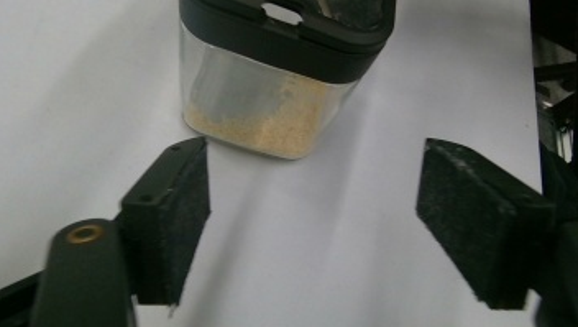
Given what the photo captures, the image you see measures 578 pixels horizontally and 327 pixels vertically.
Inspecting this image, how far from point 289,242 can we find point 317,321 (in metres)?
0.04

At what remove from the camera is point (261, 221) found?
0.554ft

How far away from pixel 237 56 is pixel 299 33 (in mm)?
23

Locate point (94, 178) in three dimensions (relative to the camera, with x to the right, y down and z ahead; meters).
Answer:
(-0.087, 0.007, 0.156)

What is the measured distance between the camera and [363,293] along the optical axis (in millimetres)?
168

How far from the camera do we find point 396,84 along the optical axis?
0.761 ft

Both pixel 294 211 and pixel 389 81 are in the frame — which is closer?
pixel 294 211

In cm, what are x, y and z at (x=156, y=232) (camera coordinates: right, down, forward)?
(-2.6, 1.3, 6.9)

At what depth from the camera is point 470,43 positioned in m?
0.27

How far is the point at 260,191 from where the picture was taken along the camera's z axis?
0.17m

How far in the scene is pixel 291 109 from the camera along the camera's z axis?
14.7 centimetres

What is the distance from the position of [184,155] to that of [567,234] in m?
0.09

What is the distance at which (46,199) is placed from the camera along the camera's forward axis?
0.15 metres

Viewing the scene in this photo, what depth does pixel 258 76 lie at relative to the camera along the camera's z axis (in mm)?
129

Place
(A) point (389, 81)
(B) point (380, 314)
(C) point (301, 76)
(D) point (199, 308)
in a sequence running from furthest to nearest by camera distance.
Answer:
1. (A) point (389, 81)
2. (B) point (380, 314)
3. (D) point (199, 308)
4. (C) point (301, 76)

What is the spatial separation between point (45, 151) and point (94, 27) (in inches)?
3.07

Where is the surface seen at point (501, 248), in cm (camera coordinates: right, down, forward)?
(4.5, 1.8, 7.6)

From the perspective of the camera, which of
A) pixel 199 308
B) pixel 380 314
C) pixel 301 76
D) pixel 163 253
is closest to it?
pixel 163 253

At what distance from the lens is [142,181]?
0.254ft

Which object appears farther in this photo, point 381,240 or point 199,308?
point 381,240

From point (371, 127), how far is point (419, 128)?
0.03 meters

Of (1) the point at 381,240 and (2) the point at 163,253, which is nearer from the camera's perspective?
(2) the point at 163,253

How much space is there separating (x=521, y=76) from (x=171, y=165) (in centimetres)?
28.1
